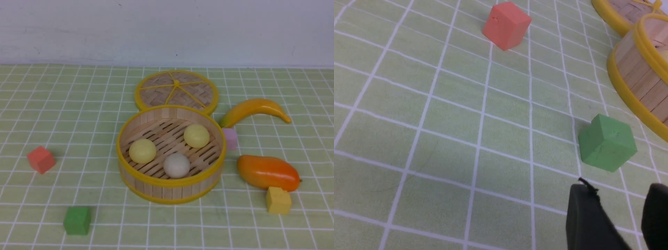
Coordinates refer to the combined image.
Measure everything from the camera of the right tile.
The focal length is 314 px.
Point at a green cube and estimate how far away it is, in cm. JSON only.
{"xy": [606, 143], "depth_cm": 27.4}
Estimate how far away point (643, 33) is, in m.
0.392
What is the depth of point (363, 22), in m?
0.295
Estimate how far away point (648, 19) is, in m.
0.450
